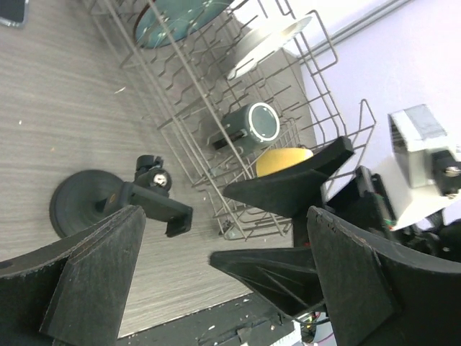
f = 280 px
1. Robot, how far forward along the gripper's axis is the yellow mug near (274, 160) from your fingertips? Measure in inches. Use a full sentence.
Ignoring sideways offset, the yellow mug near (274, 160) is ahead of the fingertips along the tool axis by 11.9 inches.
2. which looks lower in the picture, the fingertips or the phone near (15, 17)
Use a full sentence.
In the picture, the fingertips appear lower than the phone near (15, 17).
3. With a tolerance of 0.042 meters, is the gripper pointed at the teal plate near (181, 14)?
no
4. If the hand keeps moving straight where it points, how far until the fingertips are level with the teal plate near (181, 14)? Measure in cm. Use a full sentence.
Ignoring sideways offset, the teal plate near (181, 14) is ahead of the fingertips along the tool axis by 43.4 centimeters.
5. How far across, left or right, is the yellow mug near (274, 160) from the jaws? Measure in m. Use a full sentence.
The side-to-side move that centers the gripper on the yellow mug near (274, 160) is 0.093 meters to the right.
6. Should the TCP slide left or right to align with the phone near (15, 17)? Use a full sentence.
From the hand's current position, the phone near (15, 17) is to the left.
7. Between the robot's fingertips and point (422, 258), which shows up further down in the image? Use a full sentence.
In the image, point (422, 258) appears further down.
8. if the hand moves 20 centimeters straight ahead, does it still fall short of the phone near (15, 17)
yes
